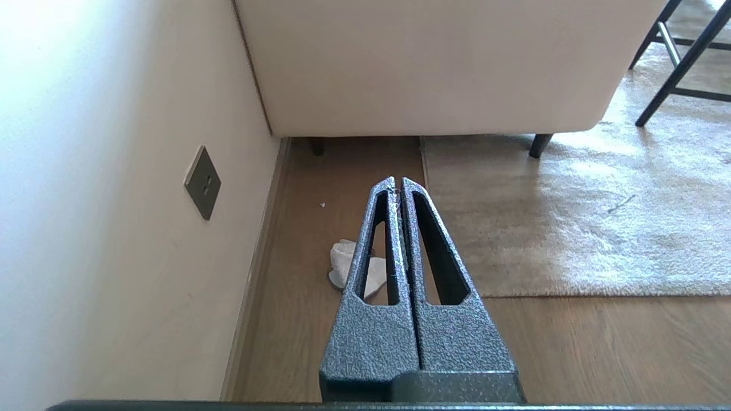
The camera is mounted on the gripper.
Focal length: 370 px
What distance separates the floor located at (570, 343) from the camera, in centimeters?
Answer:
about 76.4 centimeters
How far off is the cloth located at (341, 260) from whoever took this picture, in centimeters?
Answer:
about 80.6 centimeters
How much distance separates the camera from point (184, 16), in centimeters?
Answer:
about 52.1 centimeters
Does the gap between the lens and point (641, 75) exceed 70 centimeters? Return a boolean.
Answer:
true
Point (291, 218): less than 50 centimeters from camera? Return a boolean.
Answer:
false
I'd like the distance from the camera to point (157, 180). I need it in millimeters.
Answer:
about 452 millimeters
